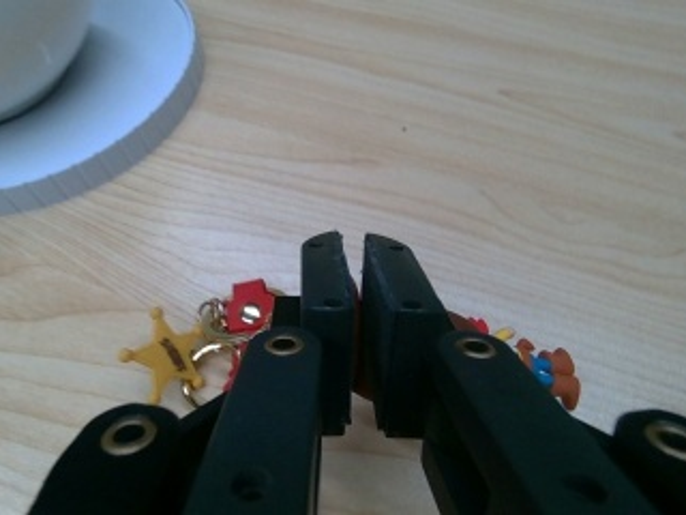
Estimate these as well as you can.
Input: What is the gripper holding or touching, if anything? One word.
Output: Keychain
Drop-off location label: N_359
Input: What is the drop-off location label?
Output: The drop-off location label is N_359.
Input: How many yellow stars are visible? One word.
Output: One
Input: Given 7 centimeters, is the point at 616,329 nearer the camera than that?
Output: no
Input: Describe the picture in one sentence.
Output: A black two-fingered gripper is over a colorful keychain on a light wooden surface, with a white cup on a saucer at the upper left.
